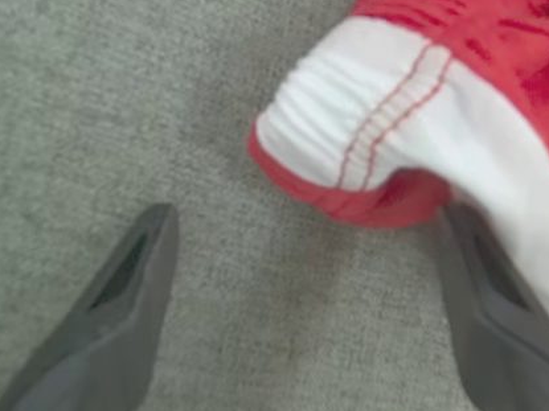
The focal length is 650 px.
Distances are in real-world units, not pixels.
- I want to know how far pixel <107, 378> is from pixel <160, 112>. Reply in plain English.
- A string stretched from pixel <107, 378> to pixel <160, 112> would measure 4.1 centimetres.
- Could you work out the distance between pixel <217, 220> and pixel <480, 266>? Reply in plain English.
- The estimated distance from pixel <480, 266> to pixel <217, 220> is 4.1 centimetres.
- Taking pixel <480, 266> as the reference, how far behind it is pixel <306, 227> in depth? Reply in plain English.
- Compared with pixel <480, 266>, pixel <306, 227> is farther from the lens by 2.5 centimetres.
- Pixel <306, 227> from pixel <74, 247>, distance? Reply in plain English.
- The distance separating pixel <306, 227> and pixel <74, 247> is roughly 3.8 centimetres.
- What is the distance between the camera and pixel <107, 378>? Reply in plain English.
- Along the camera's viewing axis, pixel <107, 378> is 7.8 centimetres out.
